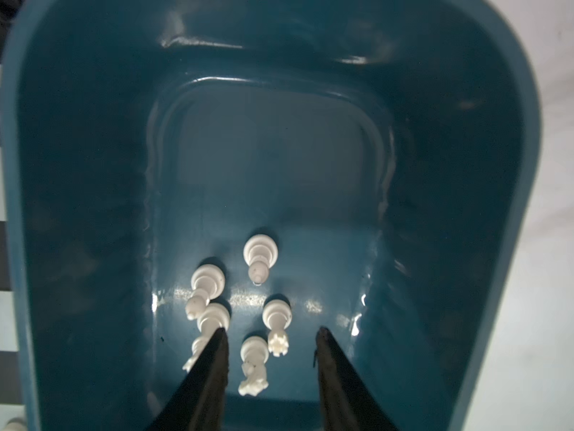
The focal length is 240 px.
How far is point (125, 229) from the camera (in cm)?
12.8
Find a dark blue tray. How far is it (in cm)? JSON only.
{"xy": [84, 187], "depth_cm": 9.8}
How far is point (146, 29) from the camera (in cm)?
8.9
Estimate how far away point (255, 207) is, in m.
0.140
